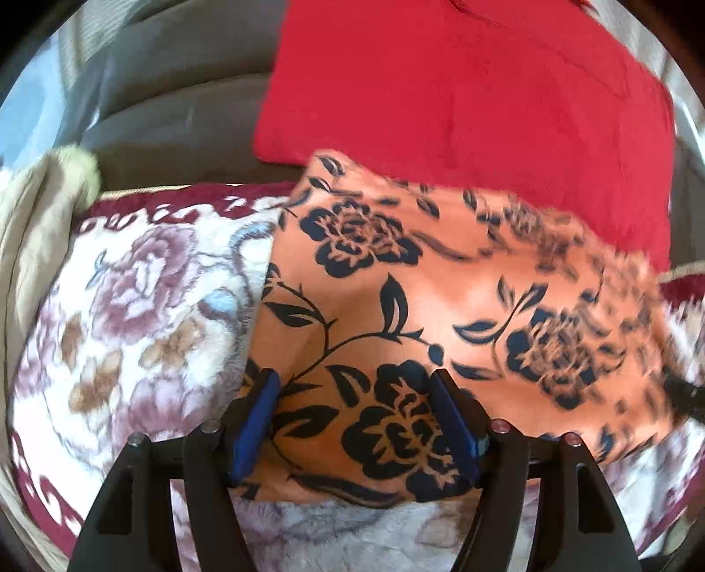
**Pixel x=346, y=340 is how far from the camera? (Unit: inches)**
5.0 inches

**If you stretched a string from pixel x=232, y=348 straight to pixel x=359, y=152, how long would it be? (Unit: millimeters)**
252 millimeters

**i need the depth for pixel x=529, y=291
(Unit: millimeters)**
149 millimeters

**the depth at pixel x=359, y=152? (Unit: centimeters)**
27.6 centimeters

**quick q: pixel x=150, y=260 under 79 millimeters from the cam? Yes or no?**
no

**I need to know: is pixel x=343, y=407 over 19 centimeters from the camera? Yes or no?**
no

